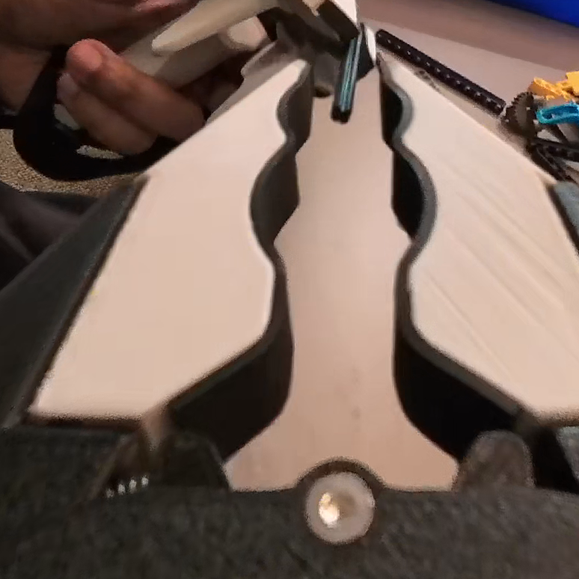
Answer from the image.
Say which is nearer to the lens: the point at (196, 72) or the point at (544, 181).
point at (544, 181)
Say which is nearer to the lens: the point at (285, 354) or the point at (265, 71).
point at (285, 354)
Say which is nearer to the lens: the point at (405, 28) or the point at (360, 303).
point at (360, 303)
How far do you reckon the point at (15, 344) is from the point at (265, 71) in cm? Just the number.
15.9
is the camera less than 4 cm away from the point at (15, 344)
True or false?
false
